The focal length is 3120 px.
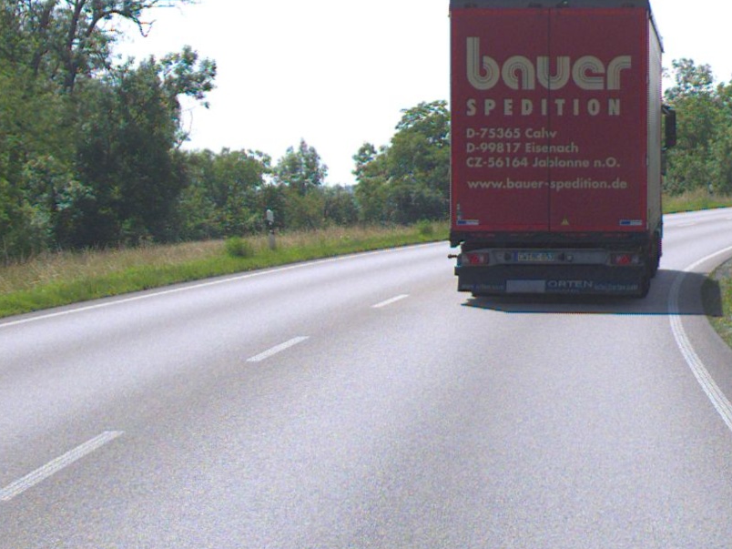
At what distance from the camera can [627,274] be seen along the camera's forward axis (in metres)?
39.0

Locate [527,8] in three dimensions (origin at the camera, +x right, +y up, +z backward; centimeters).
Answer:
(202, 330, -3896)

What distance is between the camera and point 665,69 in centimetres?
3856

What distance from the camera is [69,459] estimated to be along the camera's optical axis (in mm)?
17403

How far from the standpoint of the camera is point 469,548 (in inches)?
521

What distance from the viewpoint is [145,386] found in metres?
23.7

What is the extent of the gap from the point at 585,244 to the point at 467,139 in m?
4.22

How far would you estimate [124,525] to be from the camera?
1412 centimetres

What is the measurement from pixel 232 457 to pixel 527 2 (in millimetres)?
21850

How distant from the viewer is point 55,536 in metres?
13.7

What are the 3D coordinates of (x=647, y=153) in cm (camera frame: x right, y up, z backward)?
(352, 150, -3885)

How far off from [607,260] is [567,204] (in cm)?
88

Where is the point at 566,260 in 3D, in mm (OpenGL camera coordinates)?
(2529, 171, -39162)

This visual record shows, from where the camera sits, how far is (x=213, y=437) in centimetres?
1887

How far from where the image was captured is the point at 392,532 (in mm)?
13825
